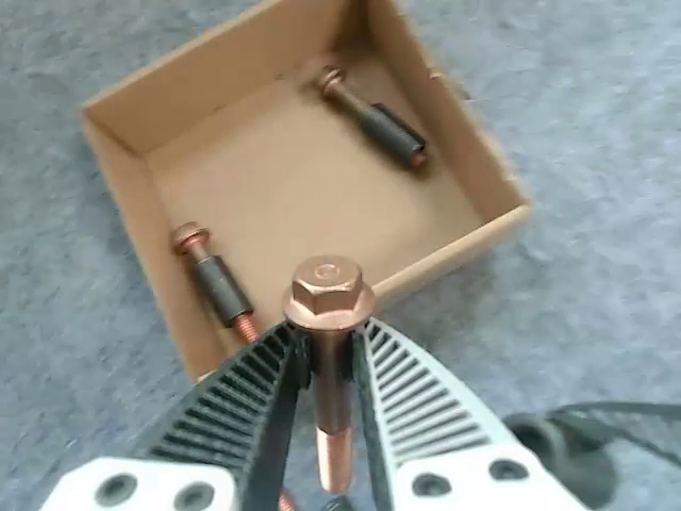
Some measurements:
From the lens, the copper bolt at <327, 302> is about 10.9 centimetres away.
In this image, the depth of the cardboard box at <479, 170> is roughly 22.7 centimetres.
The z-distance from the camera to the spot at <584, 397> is 22.3 centimetres.
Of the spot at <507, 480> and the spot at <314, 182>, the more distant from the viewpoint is the spot at <314, 182>.
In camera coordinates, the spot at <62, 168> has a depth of 29.1 centimetres.
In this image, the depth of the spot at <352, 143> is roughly 26.8 centimetres.
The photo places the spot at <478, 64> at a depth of 27.1 centimetres.
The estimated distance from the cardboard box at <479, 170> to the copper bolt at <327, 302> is 14.5 centimetres.
